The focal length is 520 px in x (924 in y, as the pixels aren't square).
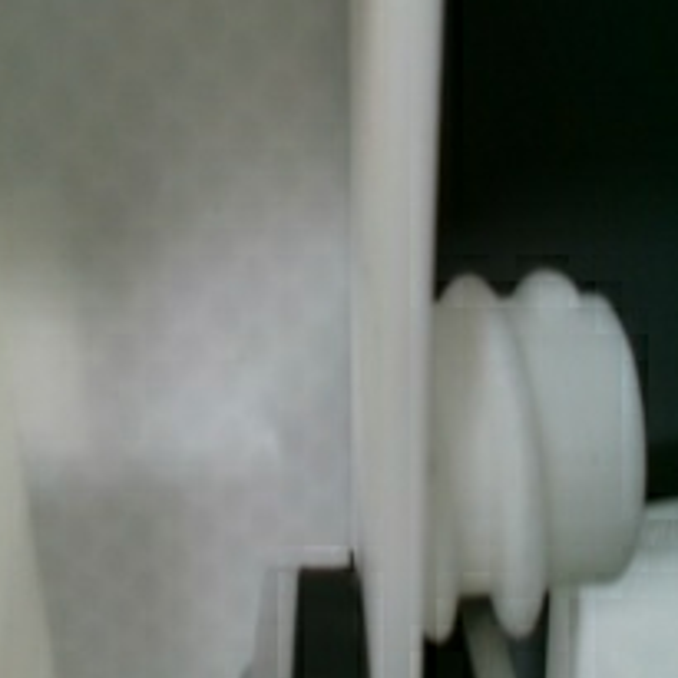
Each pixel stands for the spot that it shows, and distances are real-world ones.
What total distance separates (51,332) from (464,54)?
8.1 cm

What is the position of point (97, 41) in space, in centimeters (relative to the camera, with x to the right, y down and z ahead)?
(-4.2, -2.9, 9.0)

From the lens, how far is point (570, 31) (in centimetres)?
8.2

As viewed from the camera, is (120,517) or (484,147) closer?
(484,147)

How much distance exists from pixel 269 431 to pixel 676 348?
3.01 inches

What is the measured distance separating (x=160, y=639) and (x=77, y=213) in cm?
5.4

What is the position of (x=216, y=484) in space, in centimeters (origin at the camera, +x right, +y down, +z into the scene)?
(-2.5, 1.7, 10.8)

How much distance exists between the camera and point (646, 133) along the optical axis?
0.086 metres

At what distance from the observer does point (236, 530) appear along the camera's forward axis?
0.360 feet

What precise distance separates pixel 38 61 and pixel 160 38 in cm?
2.1

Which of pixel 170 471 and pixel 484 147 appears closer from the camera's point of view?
pixel 484 147

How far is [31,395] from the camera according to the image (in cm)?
10.3

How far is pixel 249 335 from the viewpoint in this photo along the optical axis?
0.334ft

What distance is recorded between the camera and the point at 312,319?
10.2 cm

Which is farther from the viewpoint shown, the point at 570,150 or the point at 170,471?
the point at 170,471

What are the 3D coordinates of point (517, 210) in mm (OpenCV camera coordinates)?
(30, -12, 88)

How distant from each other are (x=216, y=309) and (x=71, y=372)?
1.16 inches

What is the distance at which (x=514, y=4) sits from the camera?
0.081 meters

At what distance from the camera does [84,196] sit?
9.6 cm

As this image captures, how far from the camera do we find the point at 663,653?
9.5cm
